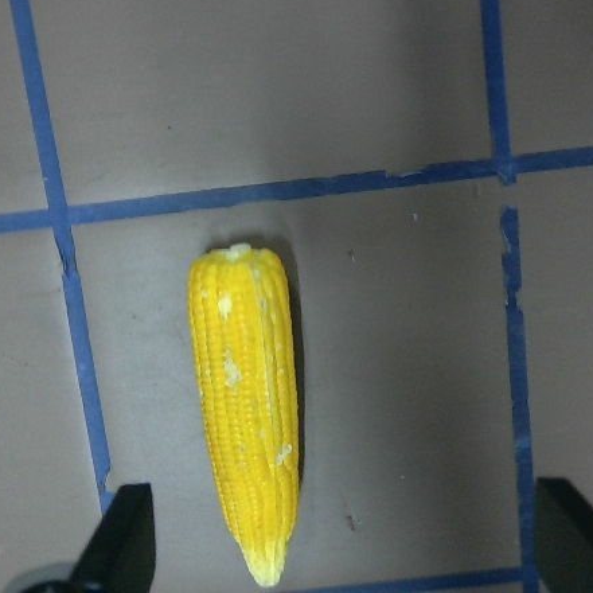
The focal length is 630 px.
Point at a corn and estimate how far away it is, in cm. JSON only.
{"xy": [237, 284], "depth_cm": 28.4}
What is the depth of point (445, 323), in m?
0.34
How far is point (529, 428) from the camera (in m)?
0.35
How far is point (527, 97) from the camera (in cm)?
31.6
